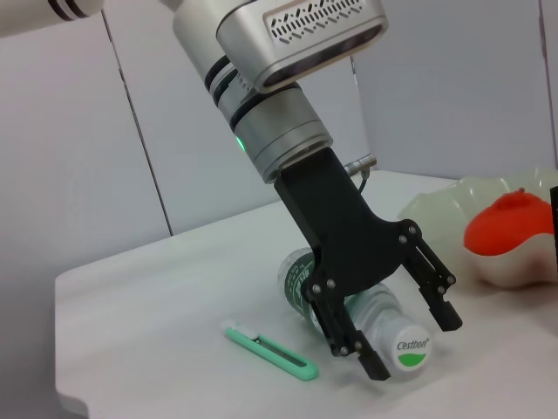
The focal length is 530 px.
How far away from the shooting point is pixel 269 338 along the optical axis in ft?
1.522

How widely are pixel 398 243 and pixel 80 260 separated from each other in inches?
25.52

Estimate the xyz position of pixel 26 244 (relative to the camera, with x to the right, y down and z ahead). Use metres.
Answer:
(-0.397, 0.052, 0.819)

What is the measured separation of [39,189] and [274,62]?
645 millimetres

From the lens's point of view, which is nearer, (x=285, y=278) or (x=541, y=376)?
(x=541, y=376)

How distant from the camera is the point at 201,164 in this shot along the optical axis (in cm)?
89.9

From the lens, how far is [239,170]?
3.030 ft

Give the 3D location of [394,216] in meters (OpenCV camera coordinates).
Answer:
(0.149, 0.007, 0.718)

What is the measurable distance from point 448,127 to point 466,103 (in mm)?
57

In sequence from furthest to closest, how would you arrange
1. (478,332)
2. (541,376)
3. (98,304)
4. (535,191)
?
(98,304) → (535,191) → (478,332) → (541,376)

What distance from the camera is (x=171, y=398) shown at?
1.334ft

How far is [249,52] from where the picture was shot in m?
0.291

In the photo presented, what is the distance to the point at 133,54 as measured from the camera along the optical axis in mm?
834

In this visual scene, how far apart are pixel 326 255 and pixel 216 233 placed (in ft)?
1.710

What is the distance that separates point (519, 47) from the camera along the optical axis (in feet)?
2.119

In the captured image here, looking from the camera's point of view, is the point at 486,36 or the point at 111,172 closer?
the point at 486,36

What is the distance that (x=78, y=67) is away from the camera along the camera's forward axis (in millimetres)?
810

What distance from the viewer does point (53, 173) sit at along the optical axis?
81.9 centimetres

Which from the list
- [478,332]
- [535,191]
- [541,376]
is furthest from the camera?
[535,191]

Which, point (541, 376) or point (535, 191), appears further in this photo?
point (535, 191)

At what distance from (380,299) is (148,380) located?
207 mm

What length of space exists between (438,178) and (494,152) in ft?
0.434

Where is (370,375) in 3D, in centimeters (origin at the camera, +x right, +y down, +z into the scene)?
(5.4, 10.4, 33.6)
